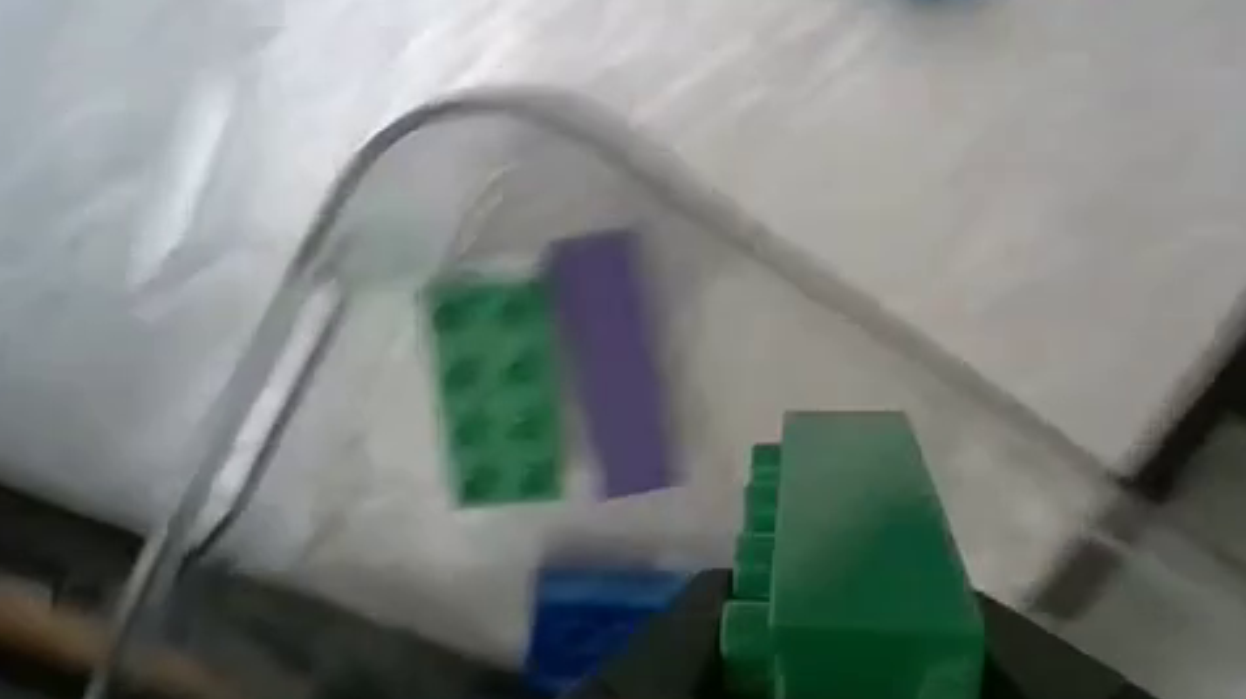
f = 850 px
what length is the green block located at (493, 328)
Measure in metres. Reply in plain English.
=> The longest visible dimension of the green block located at (493, 328) is 0.061 m.
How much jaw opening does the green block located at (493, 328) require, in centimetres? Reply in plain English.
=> The green block located at (493, 328) measures 3.1 cm across.
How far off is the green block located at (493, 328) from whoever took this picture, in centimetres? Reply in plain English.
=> The green block located at (493, 328) lies at roughly 22.4 cm from the camera.
